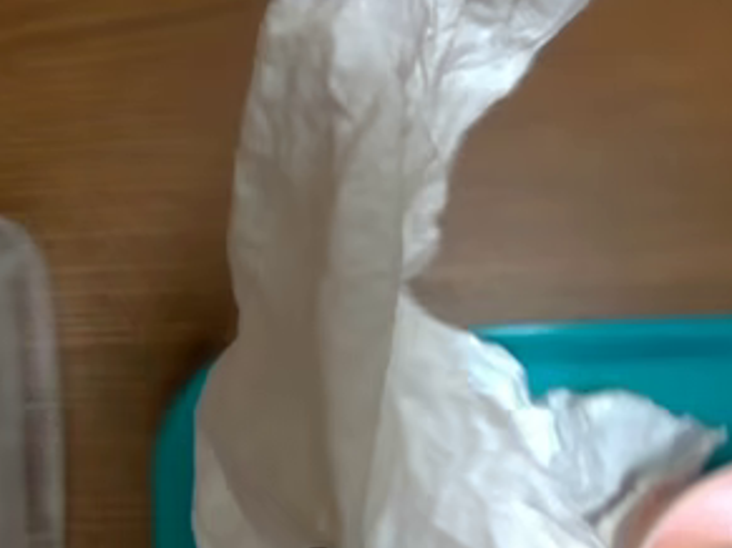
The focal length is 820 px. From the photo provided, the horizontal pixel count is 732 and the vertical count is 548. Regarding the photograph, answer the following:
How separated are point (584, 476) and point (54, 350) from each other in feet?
0.648

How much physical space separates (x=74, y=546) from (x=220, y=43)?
0.200 meters

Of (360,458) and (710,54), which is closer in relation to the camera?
(360,458)

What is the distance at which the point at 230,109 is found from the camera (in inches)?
12.63

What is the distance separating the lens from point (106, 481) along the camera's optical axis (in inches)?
11.76

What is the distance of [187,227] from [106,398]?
7.1cm

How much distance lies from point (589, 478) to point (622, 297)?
0.075m

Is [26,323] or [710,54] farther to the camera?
[710,54]

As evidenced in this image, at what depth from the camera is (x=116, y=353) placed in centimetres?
30.5

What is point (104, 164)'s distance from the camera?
315 millimetres

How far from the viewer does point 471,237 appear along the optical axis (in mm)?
320

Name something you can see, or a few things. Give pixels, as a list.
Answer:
- crumpled white napkin (360,224)

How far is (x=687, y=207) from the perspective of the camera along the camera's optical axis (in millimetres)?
327

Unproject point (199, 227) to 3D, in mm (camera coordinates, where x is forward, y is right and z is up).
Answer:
(314, -64, 18)

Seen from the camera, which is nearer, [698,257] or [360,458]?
[360,458]

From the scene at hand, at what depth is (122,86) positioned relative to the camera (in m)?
0.319

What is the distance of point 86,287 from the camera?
30.8 centimetres

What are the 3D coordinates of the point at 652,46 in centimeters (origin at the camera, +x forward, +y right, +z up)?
(33.5, 11.6, 9.2)
